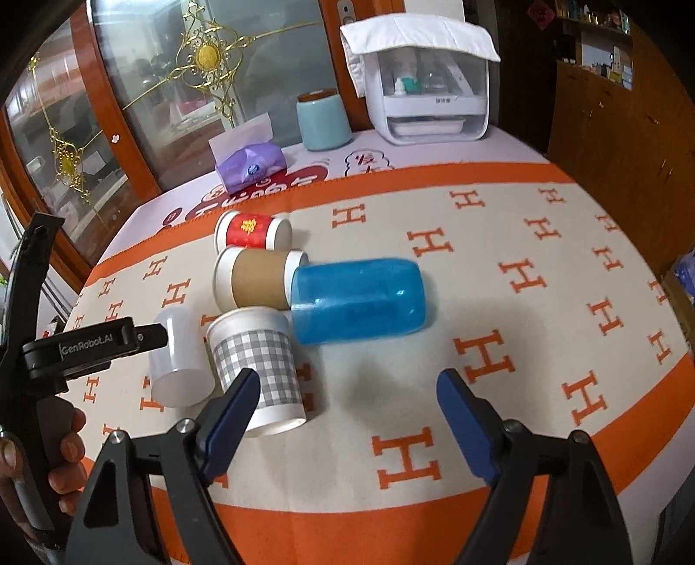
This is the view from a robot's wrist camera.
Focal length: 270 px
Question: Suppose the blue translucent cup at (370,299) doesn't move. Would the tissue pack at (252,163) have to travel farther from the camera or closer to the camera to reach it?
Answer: Closer

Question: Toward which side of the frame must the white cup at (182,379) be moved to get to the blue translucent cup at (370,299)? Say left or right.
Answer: Right

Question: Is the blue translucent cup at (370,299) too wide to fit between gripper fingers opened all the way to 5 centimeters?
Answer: Yes

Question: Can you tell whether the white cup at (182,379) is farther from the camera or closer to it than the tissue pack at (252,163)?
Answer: Closer

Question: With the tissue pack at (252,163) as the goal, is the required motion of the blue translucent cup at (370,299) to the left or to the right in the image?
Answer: Left

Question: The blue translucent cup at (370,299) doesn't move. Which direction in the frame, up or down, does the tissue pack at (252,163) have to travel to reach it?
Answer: Down

